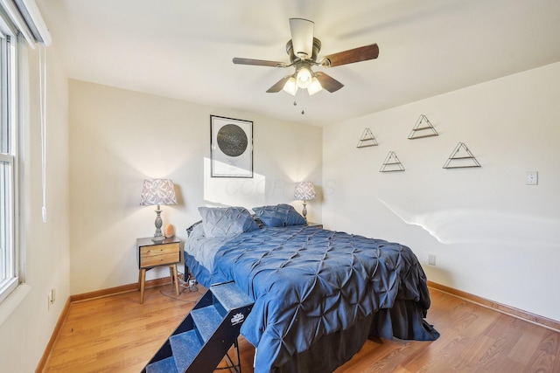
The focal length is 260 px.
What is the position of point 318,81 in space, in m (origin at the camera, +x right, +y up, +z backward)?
(0.31, 0.85, -2.07)

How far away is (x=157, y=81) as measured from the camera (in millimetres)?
2725

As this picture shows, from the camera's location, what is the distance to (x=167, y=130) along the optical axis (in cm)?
320

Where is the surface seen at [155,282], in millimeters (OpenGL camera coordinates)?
(-1493, -1152, -3072)

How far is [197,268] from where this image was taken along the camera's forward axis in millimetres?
2715

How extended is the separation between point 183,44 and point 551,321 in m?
4.00

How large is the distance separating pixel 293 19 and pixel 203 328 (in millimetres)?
1947

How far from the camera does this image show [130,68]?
7.98 ft

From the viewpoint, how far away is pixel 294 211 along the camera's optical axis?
3.68 meters

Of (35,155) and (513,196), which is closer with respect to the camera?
(35,155)

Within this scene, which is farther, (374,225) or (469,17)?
(374,225)

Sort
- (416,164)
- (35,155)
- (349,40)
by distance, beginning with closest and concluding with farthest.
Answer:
(35,155)
(349,40)
(416,164)

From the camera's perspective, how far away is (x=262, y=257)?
1946mm

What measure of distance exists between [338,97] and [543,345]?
298 cm

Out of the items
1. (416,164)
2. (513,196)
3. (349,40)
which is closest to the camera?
(349,40)

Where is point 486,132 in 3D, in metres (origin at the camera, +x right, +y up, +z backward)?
(2.22, 0.58, -2.76)

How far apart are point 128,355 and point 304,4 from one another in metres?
2.69

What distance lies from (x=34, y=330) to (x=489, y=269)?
389 centimetres

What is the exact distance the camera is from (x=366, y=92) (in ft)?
9.87

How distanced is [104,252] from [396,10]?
3.48m

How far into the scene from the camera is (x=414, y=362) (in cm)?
181

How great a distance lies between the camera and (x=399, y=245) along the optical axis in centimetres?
228

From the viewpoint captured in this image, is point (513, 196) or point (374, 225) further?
point (374, 225)
